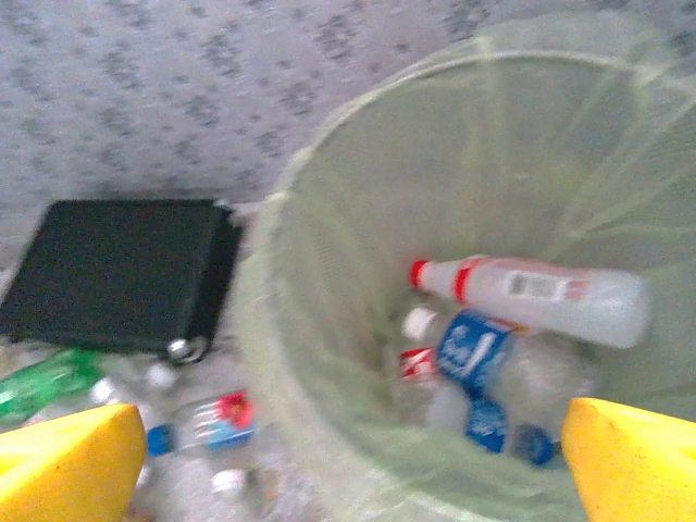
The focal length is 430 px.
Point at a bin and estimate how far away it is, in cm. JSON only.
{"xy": [539, 138], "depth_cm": 30.0}
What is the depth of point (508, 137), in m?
0.310
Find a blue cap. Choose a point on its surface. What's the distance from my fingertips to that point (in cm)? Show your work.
Where the fingertips would meet: pixel (354, 422), depth ≈ 9.3 cm
Blue cap: pixel (160, 437), depth ≈ 45.3 cm
Forward = object depth - fingertip depth = 45.3 - 9.3 = 36.0 cm
Right of the fingertips ≈ -20.4 cm
Down from the fingertips ≈ 15.4 cm
Distance = sqrt(forward^2 + right^2 + down^2) = sqrt(36.0^2 + (-20.4)^2 + 15.4^2) = 44.2 cm
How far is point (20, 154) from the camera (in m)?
0.580
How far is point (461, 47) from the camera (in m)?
0.265
